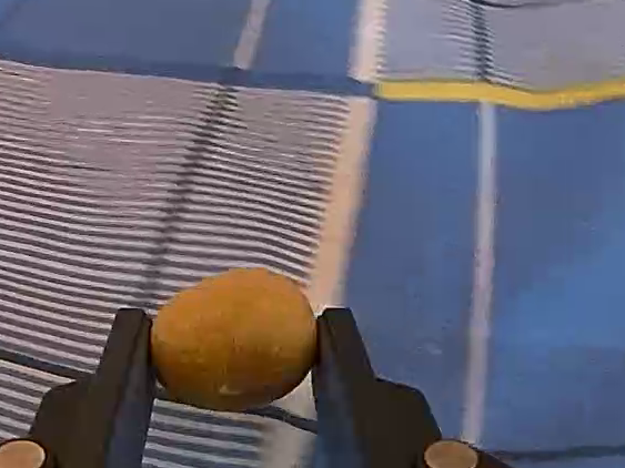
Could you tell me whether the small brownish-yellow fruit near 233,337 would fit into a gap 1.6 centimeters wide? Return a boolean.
False

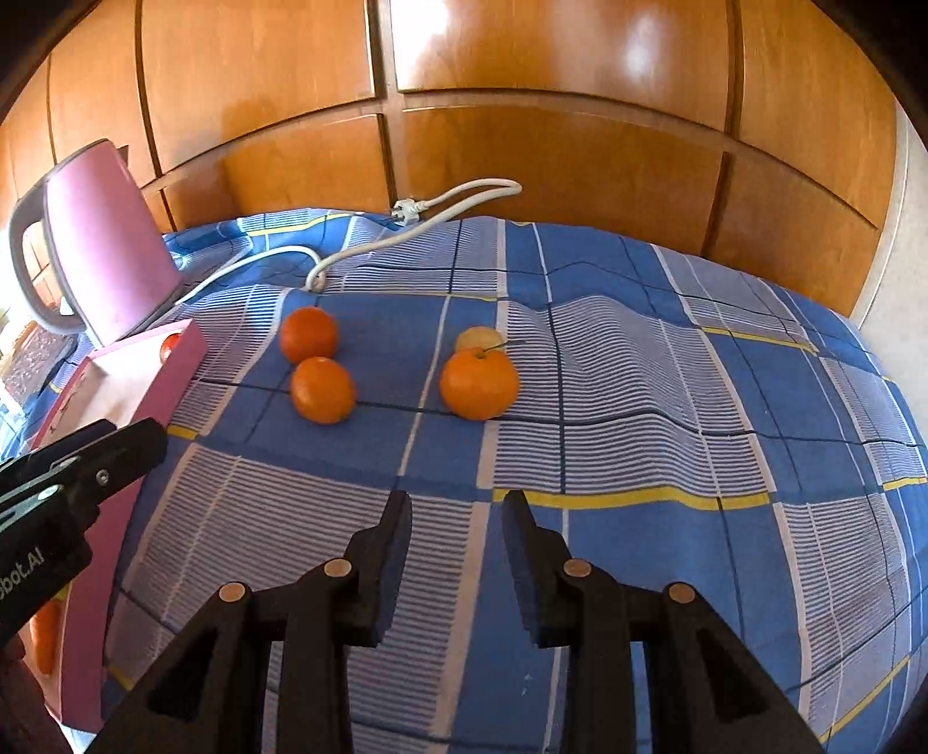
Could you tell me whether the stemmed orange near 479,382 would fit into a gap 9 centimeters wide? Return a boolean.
True

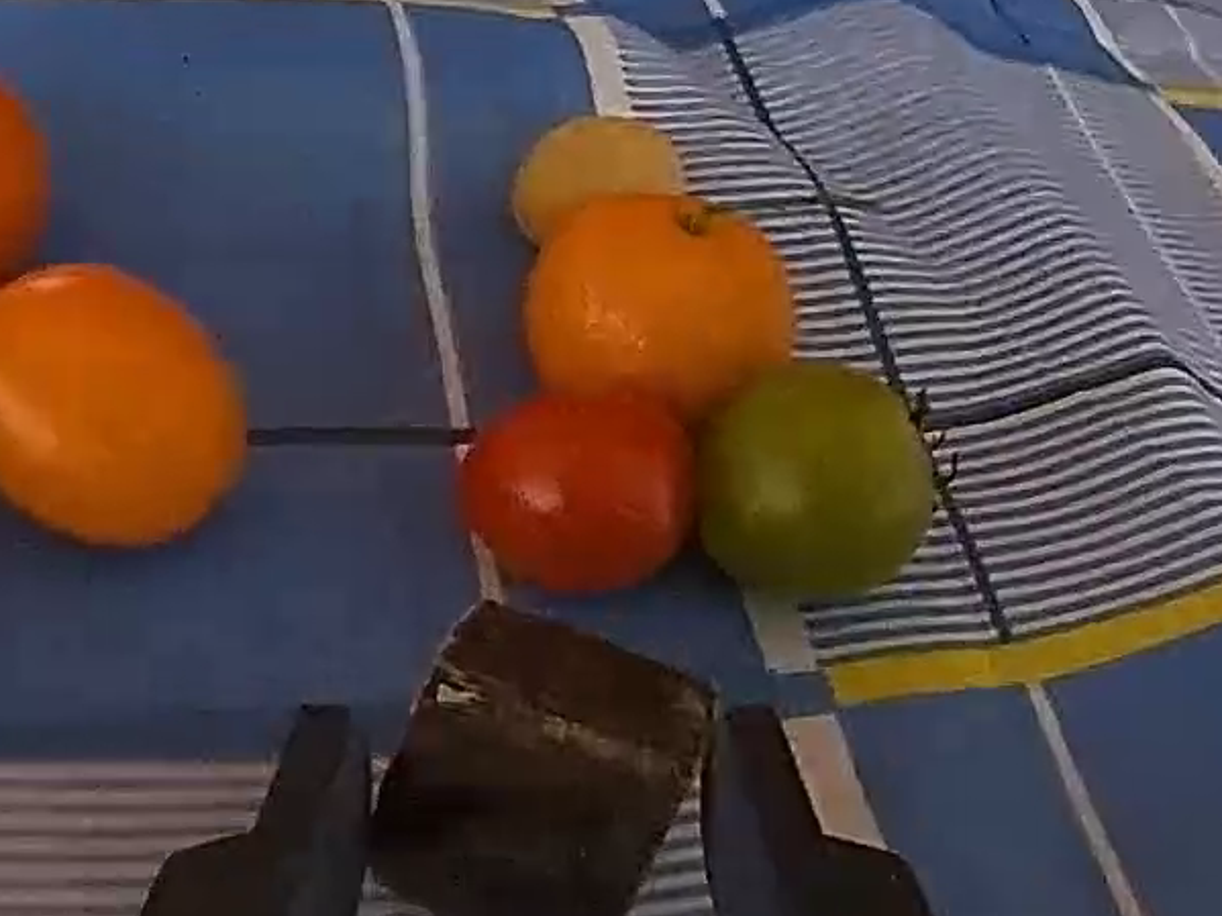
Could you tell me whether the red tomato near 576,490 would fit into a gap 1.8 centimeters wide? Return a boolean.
False

